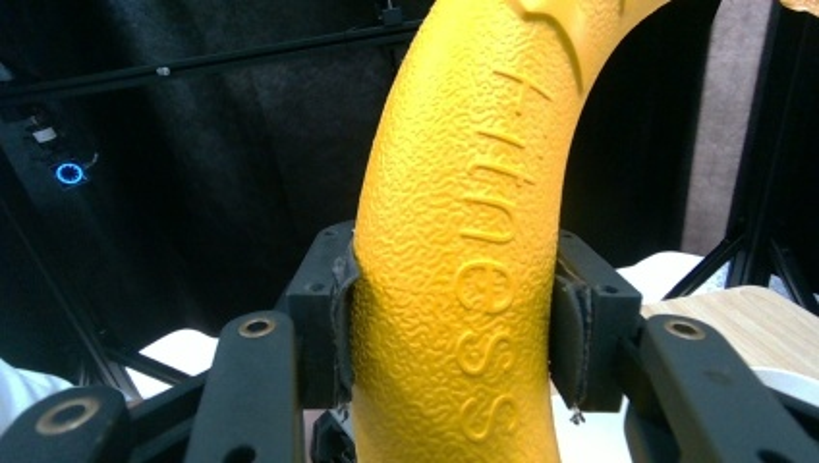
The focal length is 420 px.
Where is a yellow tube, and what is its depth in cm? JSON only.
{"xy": [456, 226], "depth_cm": 7.4}
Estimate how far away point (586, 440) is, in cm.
39.5
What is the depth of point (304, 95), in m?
1.097
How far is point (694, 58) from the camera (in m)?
1.190
